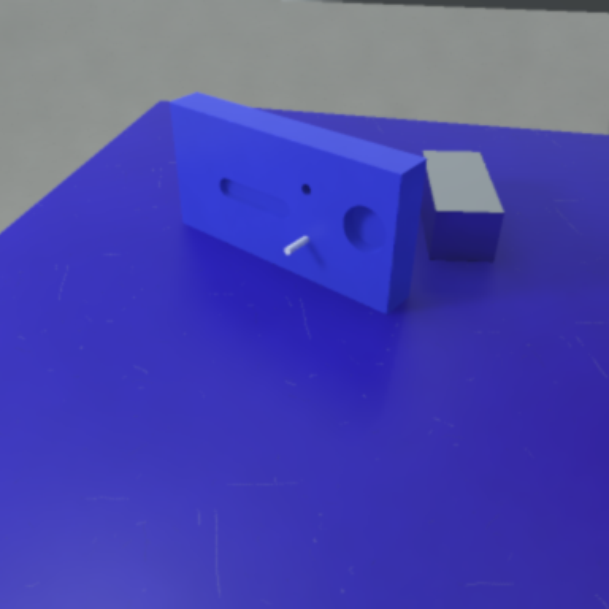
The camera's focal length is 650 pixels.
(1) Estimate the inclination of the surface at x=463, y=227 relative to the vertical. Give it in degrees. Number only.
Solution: 0
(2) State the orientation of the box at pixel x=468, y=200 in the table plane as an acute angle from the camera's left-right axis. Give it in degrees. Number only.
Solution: 87
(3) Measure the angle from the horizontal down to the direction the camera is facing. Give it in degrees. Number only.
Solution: 36
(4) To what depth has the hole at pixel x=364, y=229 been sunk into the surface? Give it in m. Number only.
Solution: 0.01
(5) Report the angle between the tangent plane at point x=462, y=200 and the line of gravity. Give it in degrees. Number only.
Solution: 90
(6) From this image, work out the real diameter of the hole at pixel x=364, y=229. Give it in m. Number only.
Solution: 0.03
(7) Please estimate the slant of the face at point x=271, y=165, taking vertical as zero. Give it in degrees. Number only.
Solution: 0
